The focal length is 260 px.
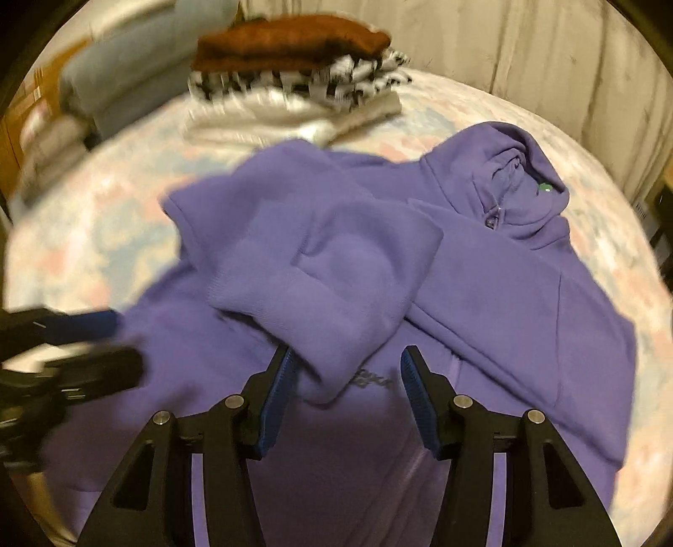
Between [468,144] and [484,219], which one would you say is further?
[468,144]

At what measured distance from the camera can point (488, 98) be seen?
0.73m

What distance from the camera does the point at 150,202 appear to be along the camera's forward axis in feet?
0.88

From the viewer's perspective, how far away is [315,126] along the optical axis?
1.026 feet

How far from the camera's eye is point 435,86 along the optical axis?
66.7 cm

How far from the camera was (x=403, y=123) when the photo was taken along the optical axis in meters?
0.42

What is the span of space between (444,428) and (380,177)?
0.854 ft

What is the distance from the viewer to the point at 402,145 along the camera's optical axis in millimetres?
361

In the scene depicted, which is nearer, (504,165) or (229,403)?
(229,403)

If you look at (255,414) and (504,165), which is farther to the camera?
(504,165)

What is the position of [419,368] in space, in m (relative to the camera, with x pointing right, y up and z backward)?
(0.031, -0.031, -0.095)

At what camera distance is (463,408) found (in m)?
0.07

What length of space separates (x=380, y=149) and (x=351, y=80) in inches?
4.65

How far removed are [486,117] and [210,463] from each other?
0.84 meters

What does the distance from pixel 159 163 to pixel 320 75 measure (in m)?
0.31

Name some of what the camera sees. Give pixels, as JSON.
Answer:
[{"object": "hoodie", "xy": [504, 294]}]

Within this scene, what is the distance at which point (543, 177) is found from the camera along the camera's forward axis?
0.32 meters

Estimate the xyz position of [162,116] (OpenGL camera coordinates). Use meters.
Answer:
(-0.540, 0.523, -0.506)
